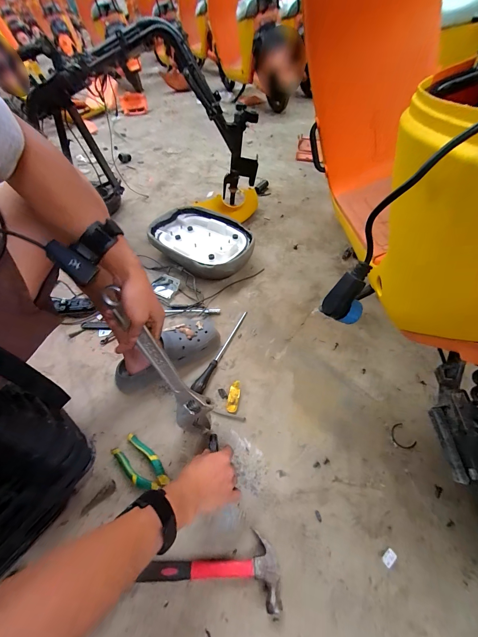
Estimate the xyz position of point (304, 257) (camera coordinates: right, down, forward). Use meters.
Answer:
(0.235, -0.221, 0.935)

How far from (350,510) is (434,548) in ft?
0.45

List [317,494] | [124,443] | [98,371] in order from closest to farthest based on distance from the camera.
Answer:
[317,494], [124,443], [98,371]

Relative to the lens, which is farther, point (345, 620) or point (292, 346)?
point (292, 346)

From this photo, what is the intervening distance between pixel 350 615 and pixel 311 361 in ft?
1.45

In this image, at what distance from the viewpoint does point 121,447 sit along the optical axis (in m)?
0.55

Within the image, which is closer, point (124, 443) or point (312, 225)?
point (124, 443)

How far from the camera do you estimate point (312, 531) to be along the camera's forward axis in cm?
45.7

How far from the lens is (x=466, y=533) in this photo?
0.45 meters

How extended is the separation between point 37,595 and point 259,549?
348mm

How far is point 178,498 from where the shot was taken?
347mm

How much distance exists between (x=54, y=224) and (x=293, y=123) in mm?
1869

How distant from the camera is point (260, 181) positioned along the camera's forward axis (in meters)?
1.29

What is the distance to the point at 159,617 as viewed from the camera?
39.2cm

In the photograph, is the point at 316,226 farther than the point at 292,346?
Yes

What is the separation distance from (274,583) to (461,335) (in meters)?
0.44

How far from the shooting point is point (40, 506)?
43.9cm

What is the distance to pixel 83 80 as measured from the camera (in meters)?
0.80

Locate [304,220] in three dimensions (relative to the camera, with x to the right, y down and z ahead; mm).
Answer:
(275, -412, 1087)

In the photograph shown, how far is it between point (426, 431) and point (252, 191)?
943mm

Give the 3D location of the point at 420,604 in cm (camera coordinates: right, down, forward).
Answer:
(27.9, 44.0, 39.9)

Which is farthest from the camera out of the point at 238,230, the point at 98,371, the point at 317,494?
the point at 238,230

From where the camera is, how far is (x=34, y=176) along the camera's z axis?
12.91 inches
